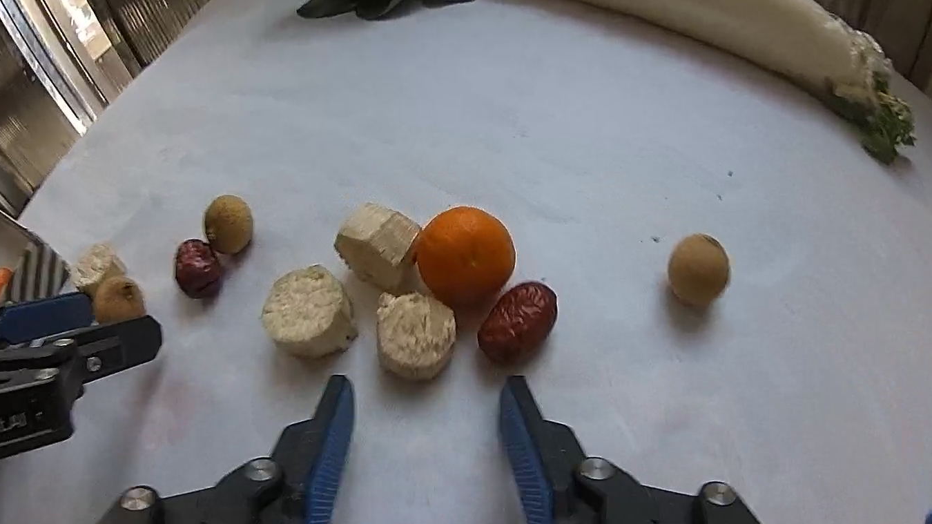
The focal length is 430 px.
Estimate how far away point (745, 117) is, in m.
0.171
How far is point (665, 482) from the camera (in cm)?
10.4
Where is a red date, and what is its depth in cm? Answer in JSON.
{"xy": [516, 319], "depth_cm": 12.5}
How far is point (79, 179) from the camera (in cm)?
25.3
